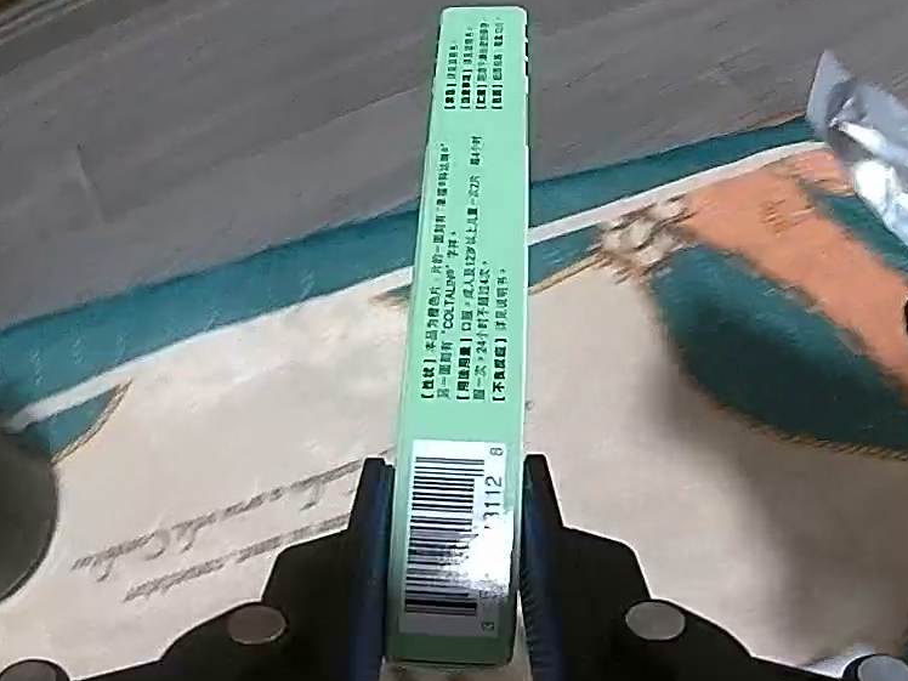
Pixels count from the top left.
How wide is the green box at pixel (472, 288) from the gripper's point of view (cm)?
I'd say 1.9 centimeters.
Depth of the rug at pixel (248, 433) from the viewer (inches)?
Estimated at 10.0 inches.
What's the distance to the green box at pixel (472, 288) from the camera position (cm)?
12.3 centimeters, roughly.
